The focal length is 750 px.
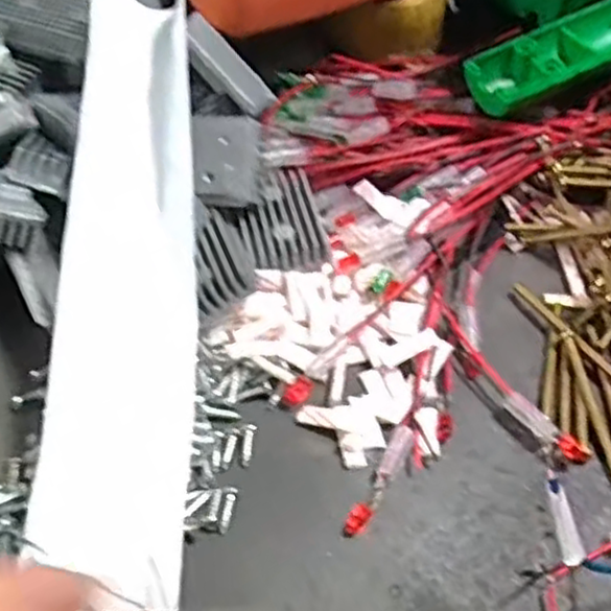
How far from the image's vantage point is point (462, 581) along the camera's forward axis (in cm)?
23.3

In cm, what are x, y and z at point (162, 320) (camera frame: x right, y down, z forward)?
(-4.4, 0.4, 22.9)

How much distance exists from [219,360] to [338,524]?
6.8cm

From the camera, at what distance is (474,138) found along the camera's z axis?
12.74 inches

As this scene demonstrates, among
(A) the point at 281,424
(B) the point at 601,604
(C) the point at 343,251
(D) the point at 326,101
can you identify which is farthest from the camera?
(D) the point at 326,101

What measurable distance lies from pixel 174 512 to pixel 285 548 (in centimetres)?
4.1

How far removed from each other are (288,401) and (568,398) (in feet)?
0.322

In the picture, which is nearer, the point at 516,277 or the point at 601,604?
the point at 601,604

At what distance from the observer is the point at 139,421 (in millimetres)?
217

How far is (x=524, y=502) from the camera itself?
0.247 meters

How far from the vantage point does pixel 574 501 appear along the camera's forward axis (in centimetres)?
25.0

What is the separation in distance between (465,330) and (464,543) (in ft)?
0.252

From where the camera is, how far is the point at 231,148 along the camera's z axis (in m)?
0.282

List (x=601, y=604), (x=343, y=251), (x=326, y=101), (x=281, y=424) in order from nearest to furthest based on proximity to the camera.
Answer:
1. (x=601, y=604)
2. (x=281, y=424)
3. (x=343, y=251)
4. (x=326, y=101)

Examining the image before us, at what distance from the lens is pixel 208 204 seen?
280 mm

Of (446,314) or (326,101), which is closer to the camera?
(446,314)

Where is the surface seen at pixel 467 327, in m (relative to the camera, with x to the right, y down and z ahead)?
(0.060, 0.008, 0.280)

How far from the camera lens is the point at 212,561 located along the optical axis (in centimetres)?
22.8

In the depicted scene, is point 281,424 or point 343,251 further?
point 343,251

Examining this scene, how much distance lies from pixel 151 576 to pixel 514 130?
22.8 centimetres

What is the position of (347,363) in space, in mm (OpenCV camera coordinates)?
(15, 21, 270)

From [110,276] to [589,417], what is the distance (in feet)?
0.551

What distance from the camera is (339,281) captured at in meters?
0.286
